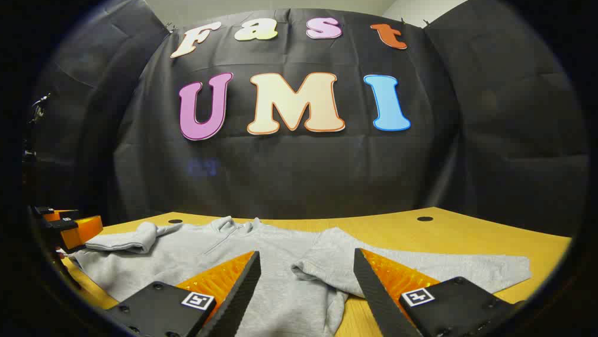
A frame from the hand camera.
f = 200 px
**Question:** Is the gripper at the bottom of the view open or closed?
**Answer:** The gripper is open.

**Question:** Is the table seen at (460,239) more distant from the camera than 70cm?
**Answer:** nope

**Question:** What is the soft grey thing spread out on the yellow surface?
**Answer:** It is a grey long-sleeved garment.

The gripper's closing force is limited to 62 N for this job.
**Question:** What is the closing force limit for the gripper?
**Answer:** It is 62 N.

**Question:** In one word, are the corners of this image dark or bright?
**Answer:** Dark

**Question:** Give the 3D distance separating the sweatshirt seen at (280,296) and the table seen at (460,239).
**Answer:** 44.4cm

**Question:** If I'm looking through this camera, how far away is pixel (386,134)?
**Answer:** 69.2cm

**Question:** As seen in the photo, which lies farther from the camera: pixel (319,229) or the sweatshirt seen at (280,296)?
**Answer:** pixel (319,229)

